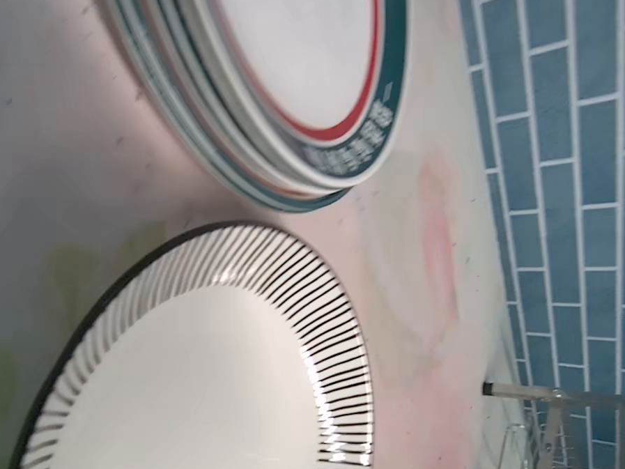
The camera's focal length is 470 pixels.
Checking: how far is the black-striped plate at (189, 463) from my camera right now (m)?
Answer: About 0.190 meters.
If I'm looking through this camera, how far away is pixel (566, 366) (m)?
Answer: About 0.776 meters.
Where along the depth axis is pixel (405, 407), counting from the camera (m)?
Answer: About 0.387 meters.
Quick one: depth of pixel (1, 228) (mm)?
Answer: About 136 millimeters.
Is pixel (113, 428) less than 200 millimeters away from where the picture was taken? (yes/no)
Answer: Yes.
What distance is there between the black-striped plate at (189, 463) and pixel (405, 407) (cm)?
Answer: About 24.1 centimeters.
